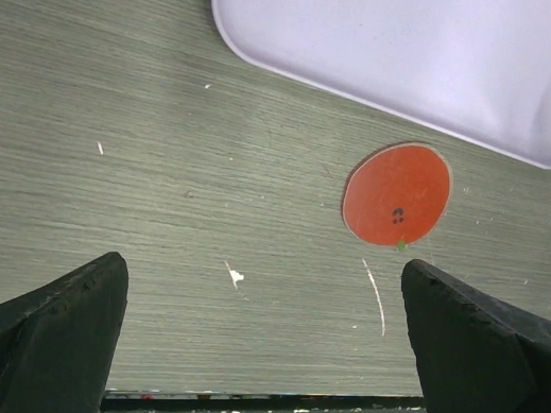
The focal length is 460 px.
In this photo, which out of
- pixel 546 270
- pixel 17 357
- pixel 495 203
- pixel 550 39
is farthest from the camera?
pixel 546 270

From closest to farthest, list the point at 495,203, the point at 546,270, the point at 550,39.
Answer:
the point at 550,39 < the point at 495,203 < the point at 546,270

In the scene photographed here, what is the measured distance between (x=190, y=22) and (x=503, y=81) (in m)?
0.219

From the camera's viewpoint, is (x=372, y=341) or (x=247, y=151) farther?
(x=372, y=341)

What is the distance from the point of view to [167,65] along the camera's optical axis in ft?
0.824

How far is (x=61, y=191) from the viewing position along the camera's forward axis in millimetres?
257

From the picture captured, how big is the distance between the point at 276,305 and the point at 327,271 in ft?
0.146

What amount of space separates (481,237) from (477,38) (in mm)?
156

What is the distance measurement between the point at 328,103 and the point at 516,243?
219 mm

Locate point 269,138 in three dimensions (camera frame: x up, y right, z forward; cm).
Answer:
(4.2, -0.4, 28.5)

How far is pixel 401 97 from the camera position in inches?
11.87

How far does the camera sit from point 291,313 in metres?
0.339

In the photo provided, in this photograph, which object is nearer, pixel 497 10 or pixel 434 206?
pixel 497 10

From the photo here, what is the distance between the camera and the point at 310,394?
1.239ft

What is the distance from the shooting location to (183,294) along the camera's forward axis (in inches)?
12.03

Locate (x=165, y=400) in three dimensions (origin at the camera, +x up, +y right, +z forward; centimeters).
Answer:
(-14.2, -8.1, 33.2)

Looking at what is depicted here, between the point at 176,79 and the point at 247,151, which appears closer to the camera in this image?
the point at 176,79

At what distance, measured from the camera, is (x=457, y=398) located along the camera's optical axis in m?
0.104

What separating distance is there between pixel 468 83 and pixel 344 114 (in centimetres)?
9.3

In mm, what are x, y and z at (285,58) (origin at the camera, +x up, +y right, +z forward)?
(86, 5, 269)

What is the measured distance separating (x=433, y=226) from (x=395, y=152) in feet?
0.245

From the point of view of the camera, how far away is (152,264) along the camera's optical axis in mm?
291

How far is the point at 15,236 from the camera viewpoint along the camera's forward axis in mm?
258
